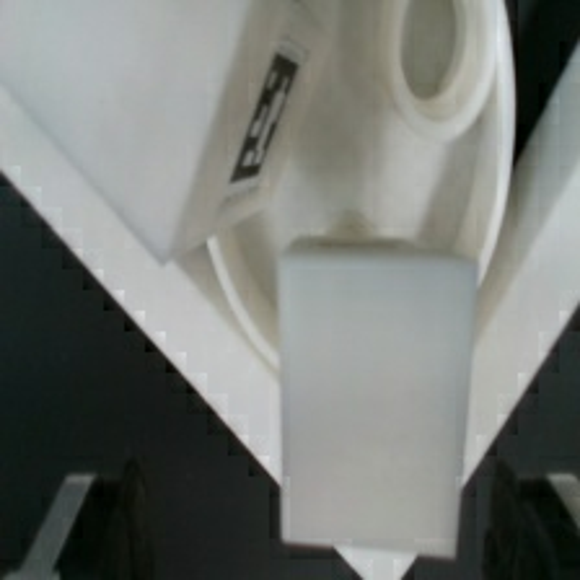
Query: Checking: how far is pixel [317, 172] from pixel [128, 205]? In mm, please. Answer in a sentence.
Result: It comes to 88 mm.
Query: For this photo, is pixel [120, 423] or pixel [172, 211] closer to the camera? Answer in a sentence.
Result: Pixel [172, 211] is closer to the camera.
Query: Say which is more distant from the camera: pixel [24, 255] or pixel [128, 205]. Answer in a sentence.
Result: I think pixel [24, 255].
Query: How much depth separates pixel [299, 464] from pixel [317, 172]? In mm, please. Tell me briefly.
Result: Approximately 71 mm.
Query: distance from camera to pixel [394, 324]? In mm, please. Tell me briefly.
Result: Estimated at 73 mm.
